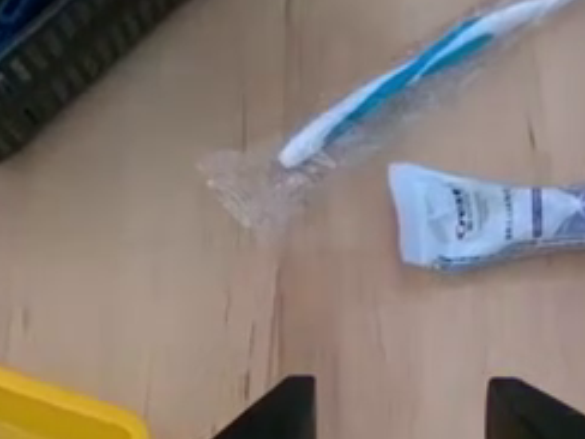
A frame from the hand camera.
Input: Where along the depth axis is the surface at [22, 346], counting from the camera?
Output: 262 millimetres
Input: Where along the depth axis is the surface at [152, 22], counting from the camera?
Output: 297 millimetres
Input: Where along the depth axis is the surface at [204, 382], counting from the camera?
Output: 248 millimetres
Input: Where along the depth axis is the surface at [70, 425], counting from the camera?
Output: 215 millimetres
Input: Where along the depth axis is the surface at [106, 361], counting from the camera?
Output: 256 millimetres
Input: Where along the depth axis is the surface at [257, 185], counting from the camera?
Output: 273 millimetres
